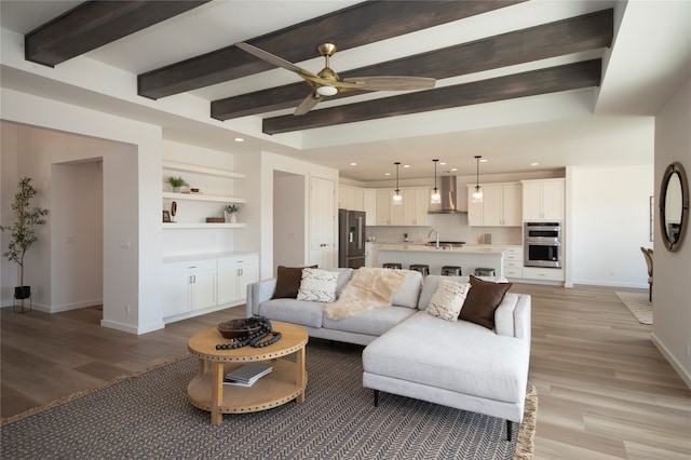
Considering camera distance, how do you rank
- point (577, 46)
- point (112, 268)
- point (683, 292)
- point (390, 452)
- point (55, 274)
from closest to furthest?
point (390, 452) → point (577, 46) → point (683, 292) → point (112, 268) → point (55, 274)

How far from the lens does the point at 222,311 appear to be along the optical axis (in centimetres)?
579

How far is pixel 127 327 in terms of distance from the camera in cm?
471

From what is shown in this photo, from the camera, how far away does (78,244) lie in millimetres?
6066

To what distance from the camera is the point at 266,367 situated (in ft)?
9.89

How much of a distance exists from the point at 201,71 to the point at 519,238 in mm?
7933

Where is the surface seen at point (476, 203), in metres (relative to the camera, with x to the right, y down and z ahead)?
(3.18, -0.64, 9.16)

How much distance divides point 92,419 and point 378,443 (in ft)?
6.43

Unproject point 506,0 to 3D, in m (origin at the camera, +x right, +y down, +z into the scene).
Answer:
(0.98, -1.39, 2.28)

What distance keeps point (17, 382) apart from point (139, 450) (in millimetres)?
1796

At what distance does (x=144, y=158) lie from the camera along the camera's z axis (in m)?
4.65

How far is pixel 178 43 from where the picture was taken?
3.27 m

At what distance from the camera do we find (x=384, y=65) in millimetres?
3561

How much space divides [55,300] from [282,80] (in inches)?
193

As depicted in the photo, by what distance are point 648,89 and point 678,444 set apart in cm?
281

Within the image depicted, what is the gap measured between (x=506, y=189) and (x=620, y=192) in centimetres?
221

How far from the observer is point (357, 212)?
915cm

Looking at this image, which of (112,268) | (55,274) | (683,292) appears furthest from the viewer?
(55,274)

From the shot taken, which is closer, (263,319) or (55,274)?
(263,319)

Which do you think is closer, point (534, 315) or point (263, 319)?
point (263, 319)

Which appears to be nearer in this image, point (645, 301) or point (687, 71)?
point (687, 71)

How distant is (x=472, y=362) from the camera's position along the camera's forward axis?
8.05ft

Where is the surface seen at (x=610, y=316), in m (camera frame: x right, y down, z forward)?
(3.83, 1.26, 5.45)
